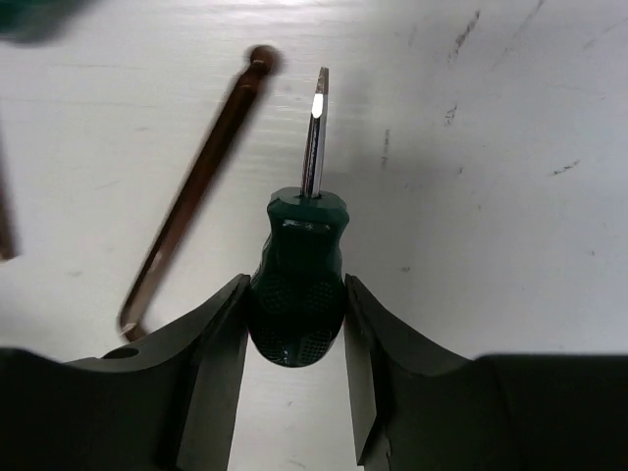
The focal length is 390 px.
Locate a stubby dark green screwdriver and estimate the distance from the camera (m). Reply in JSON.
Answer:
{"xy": [296, 295], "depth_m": 0.118}

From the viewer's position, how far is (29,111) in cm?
15.9

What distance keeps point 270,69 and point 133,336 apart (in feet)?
0.55

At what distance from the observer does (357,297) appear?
4.62 inches

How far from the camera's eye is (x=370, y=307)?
0.11m

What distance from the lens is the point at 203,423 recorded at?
0.259ft

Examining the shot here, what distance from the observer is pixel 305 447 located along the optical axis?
0.847ft

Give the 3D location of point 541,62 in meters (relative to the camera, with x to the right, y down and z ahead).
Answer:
(0.075, -0.059, 0.125)

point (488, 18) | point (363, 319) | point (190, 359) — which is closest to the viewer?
point (190, 359)

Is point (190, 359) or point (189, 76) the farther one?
point (189, 76)

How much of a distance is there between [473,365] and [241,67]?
0.13 m

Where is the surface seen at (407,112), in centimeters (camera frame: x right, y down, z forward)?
(3.4, -4.7, 13.9)

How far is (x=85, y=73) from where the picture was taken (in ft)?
0.48

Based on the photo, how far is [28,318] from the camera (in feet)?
0.75

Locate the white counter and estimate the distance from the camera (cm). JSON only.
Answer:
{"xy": [491, 147], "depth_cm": 14.1}

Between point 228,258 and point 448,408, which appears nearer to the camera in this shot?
point 448,408

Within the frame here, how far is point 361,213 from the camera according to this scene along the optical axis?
162mm

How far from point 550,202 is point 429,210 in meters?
0.05

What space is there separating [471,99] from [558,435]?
127 millimetres
